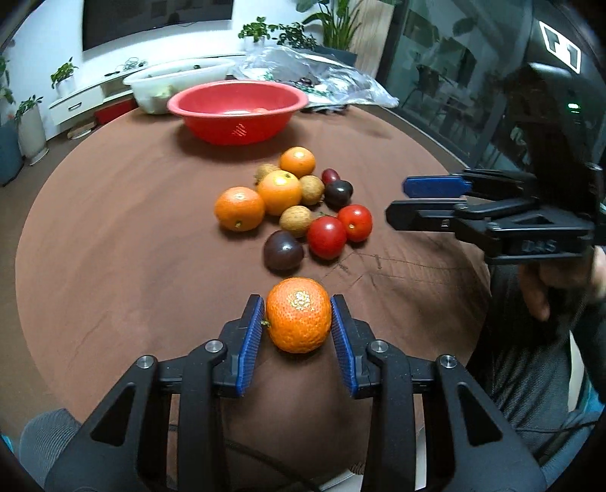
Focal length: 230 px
Depth reading at the surface at 359,198? Report lengths in millimeters.

around 240 millimetres

Work out which of the surface at 367,87 and the surface at 425,73 is closer to the camera.

the surface at 367,87

Please report the distance between the lens and the surface at 425,115. Report lengths in millimeters.

around 1981 millimetres

Which one is closer up, the surface at 140,140 or the surface at 313,374?

the surface at 313,374

What distance separates the surface at 377,156 from the camera? Report lengths in millimeters.

around 314 millimetres

